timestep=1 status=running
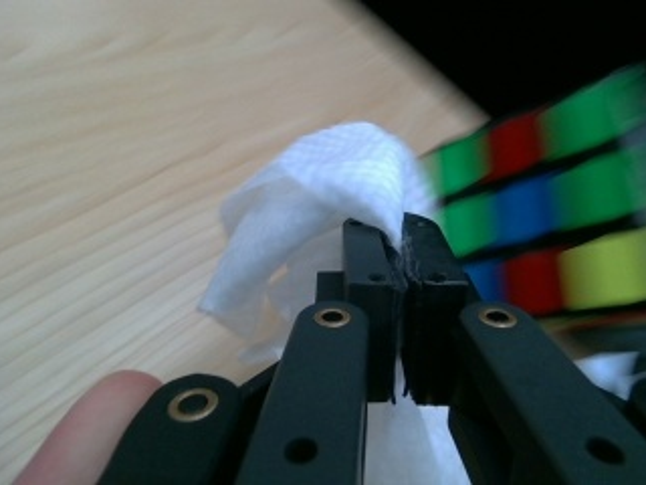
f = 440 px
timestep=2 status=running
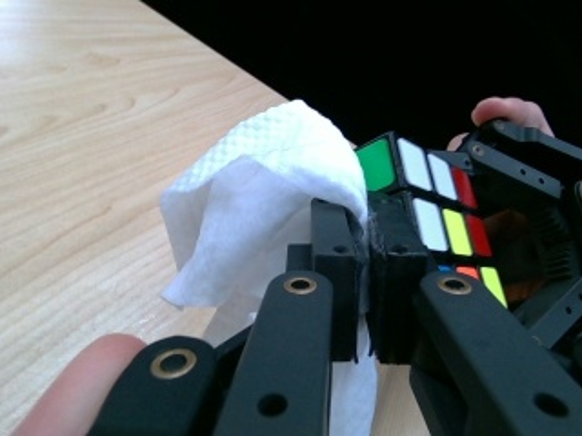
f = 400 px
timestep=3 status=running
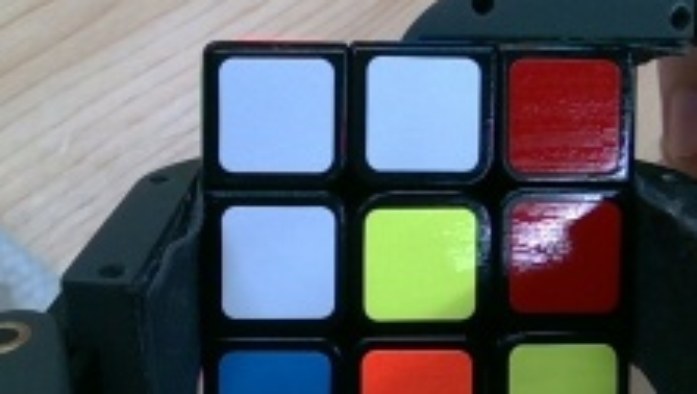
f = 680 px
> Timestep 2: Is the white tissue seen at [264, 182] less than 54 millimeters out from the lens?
No
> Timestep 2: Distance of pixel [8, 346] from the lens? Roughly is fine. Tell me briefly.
The range from the camera to pixel [8, 346] is 180 millimeters.
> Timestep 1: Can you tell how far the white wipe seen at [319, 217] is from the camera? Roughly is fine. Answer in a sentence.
The camera's distance to the white wipe seen at [319, 217] comes out to 104 millimeters.
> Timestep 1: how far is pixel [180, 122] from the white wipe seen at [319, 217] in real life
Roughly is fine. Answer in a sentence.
Measured point to point, the white wipe seen at [319, 217] and pixel [180, 122] are 172 millimeters apart.
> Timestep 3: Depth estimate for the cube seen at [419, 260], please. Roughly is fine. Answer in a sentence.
The camera depth at the cube seen at [419, 260] is 89 millimeters.
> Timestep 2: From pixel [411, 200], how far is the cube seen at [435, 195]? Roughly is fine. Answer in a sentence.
The actual distance between pixel [411, 200] and the cube seen at [435, 195] is close to 23 millimeters.
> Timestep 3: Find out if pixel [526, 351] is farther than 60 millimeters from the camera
Yes
